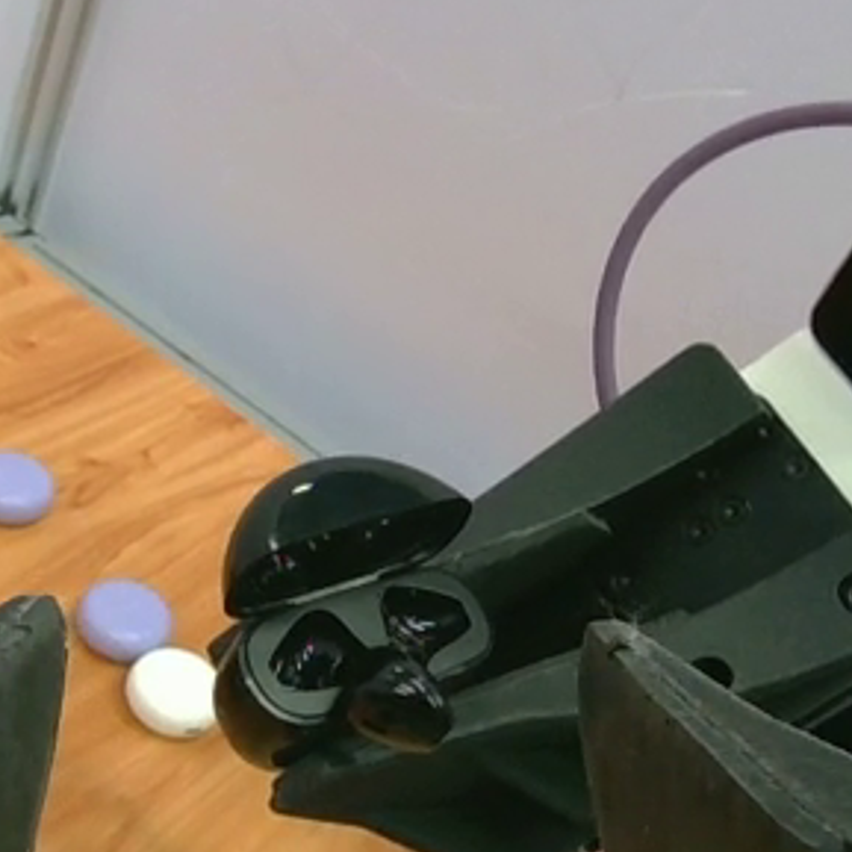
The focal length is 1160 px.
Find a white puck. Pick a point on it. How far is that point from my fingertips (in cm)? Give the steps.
Where the fingertips would meet: at (313, 637), depth ≈ 14.9 cm
White puck: at (175, 691), depth ≈ 56.1 cm
Ahead = object depth − fingertip depth = 56.1 − 14.9 = 41.2 cm
Right of the fingertips ≈ -6.9 cm
Down from the fingertips ≈ 7.7 cm
Total distance = √(ahead² + right² + down²) = √(41.2² + (-6.9)² + 7.7²) = 42.5 cm
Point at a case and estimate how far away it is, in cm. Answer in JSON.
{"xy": [257, 697], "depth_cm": 17.6}
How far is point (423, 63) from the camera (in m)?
0.76
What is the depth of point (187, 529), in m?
0.69
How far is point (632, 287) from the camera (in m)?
0.75
